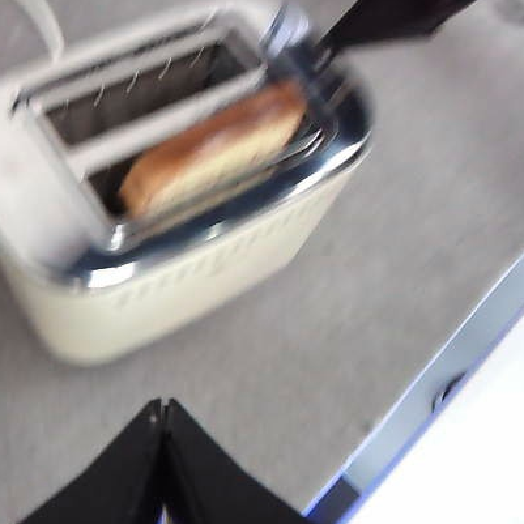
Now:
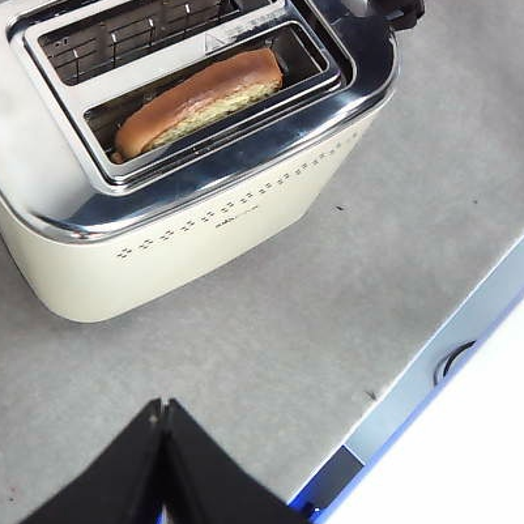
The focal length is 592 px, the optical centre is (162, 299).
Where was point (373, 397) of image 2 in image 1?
[368, 428]
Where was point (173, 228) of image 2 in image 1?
[170, 275]
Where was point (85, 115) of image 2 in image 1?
[86, 176]
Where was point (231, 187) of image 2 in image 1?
[224, 238]
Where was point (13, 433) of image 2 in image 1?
[17, 472]
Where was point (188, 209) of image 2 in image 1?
[184, 258]
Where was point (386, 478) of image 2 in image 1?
[380, 512]
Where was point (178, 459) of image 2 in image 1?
on the gripper
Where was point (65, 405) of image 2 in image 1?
[68, 444]
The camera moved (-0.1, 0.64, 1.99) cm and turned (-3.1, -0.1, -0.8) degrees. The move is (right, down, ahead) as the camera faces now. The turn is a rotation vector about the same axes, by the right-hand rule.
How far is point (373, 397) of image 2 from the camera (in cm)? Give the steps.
Same point in image 1: (368, 428)
Lens distortion: small
Corrected for the turn = (368, 428) rotated by (3.1, 0.1, 0.8) degrees = (365, 398)
Parallax in x = 365 - 373 = -8 px, too small to triangulate
Estimated depth ≈ 47.1 cm
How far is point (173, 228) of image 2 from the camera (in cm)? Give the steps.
Same point in image 1: (170, 275)
Lens distortion: small
Corrected for the turn = (170, 275) rotated by (3.1, 0.1, 0.8) degrees = (172, 243)
Parallax in y = 243 - 228 = 15 px
Pixels from centre = 243 - 299 = -56 px
Depth = (focal length · move down - pixels from centre · move ahead) / parallax = (592 · 0.64 - (-56) · 1.99) / 15 = (378.88 - (-111.44)) / 15 = 490.32 / 15 = 32.7 cm
